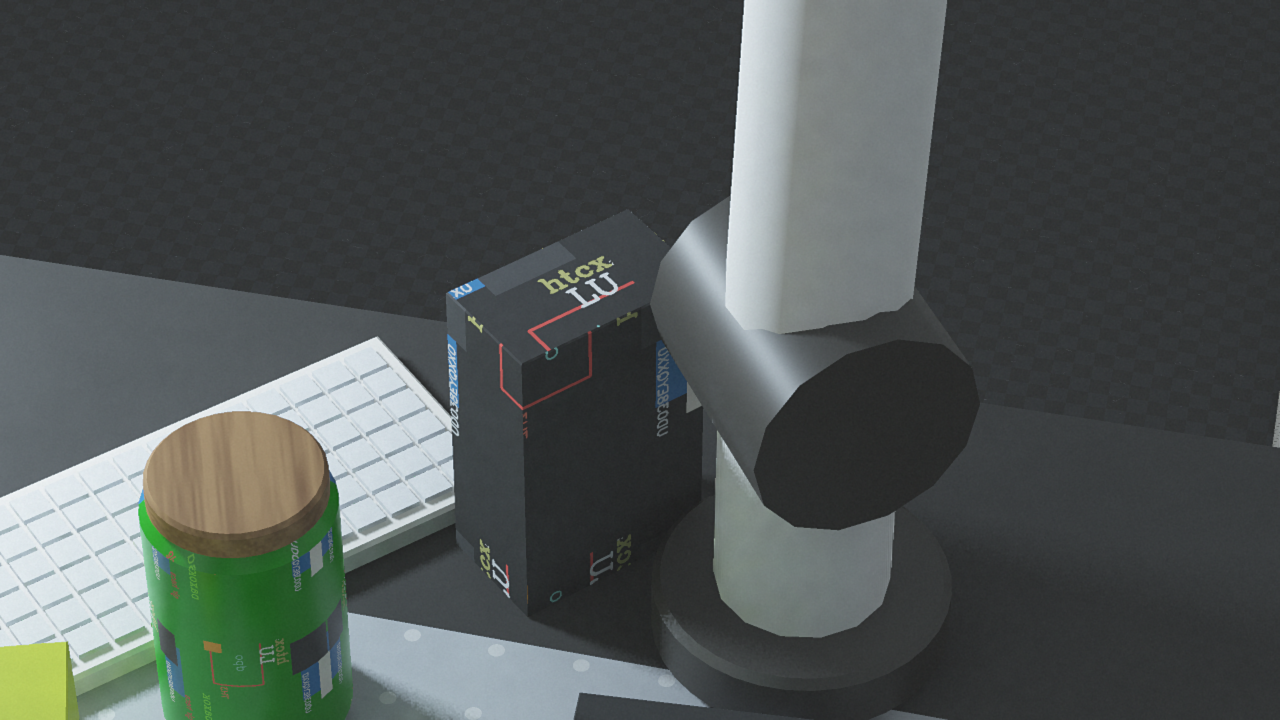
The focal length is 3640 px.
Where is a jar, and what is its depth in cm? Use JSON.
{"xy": [246, 572], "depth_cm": 158.9}
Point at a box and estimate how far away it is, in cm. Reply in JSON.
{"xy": [568, 415], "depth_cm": 168.2}
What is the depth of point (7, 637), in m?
1.718
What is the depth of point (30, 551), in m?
1.763
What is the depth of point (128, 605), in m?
1.734
